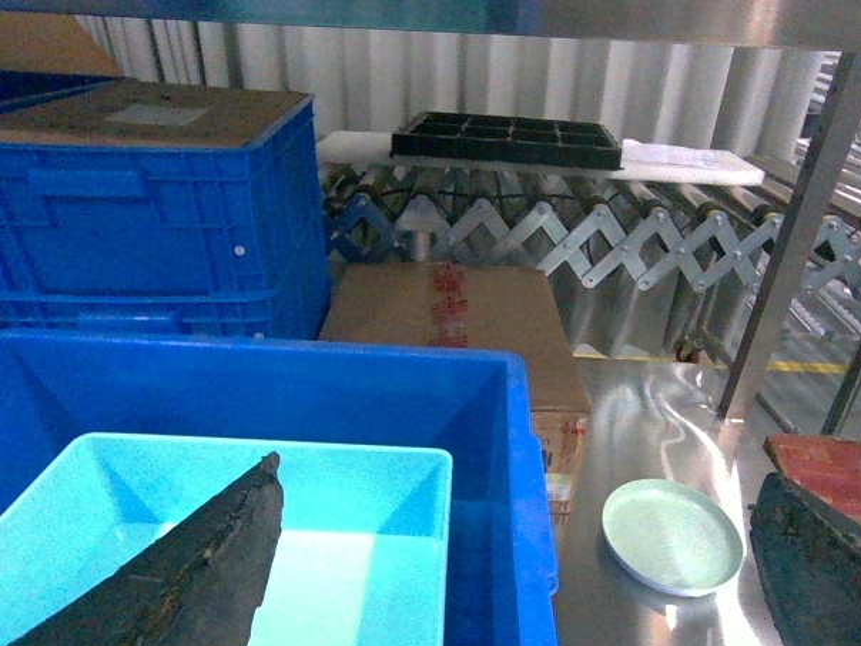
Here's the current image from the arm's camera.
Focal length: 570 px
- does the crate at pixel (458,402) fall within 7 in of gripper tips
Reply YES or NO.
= NO.
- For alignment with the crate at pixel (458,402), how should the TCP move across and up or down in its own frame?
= Left 0.8 in, down 9.2 in.
